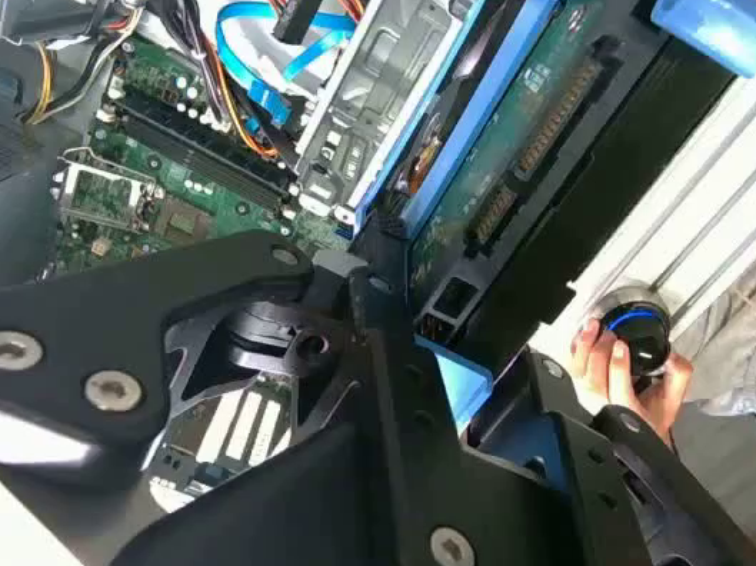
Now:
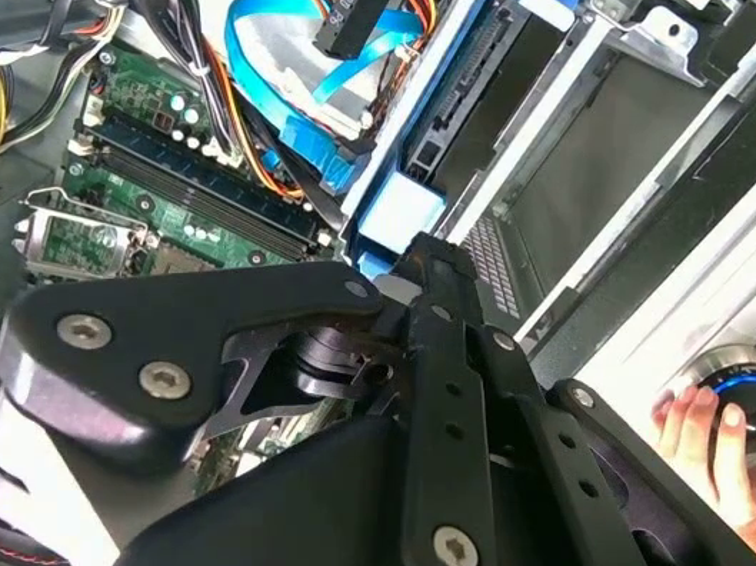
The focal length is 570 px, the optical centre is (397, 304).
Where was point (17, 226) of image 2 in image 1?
[54, 177]
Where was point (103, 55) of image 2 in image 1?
[125, 44]
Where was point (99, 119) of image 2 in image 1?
[121, 93]
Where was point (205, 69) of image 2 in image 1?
[202, 54]
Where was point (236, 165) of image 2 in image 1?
[226, 130]
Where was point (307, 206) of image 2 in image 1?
[281, 164]
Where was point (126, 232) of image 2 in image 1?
[139, 185]
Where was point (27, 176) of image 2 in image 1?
[62, 139]
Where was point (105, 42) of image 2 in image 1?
[127, 35]
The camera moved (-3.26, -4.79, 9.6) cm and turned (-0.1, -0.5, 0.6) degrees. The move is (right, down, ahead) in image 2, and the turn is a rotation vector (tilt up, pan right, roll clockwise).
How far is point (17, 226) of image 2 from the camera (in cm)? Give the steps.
Same point in image 1: (54, 177)
Lens distortion: small
Corrected for the turn = (54, 177) rotated by (0.1, 0.5, -0.6) degrees = (59, 180)
Parallax in y = 180 - 226 = -46 px
Pixels from centre = 180 - 304 = -124 px
Depth = (focal length × move down - pixels from centre × move ahead) / parallax = (570 × (-4.79) - (-124) × 9.6) / (-46) = (-2730.3 - (-1190.4)) / (-46) = -1539.9 / (-46) = 33.5 cm
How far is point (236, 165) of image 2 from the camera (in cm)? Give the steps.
Same point in image 1: (226, 130)
Lens distortion: small
Corrected for the turn = (226, 130) rotated by (0.1, 0.5, -0.6) degrees = (230, 131)
Parallax in y = 131 - 165 = -34 px
Pixels from centre = 131 - 304 = -173 px
Depth = (focal length × move down - pixels from centre × move ahead) / parallax = (570 × (-4.79) - (-173) × 9.6) / (-34) = (-2730.3 - (-1660.8)) / (-34) = -1069.5 / (-34) = 31.5 cm
